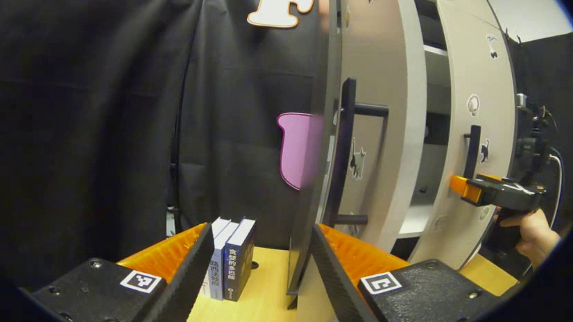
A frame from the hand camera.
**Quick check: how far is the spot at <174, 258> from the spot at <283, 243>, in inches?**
Roughly 32.6 in.

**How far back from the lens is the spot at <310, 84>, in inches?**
Somewhere near 27.0 in.

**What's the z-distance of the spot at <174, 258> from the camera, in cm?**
Depth: 9.4 cm.

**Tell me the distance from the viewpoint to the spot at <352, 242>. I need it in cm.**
Looks like 12.1 cm.

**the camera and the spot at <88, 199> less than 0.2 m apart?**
nope

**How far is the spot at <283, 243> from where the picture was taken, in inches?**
33.6 in.

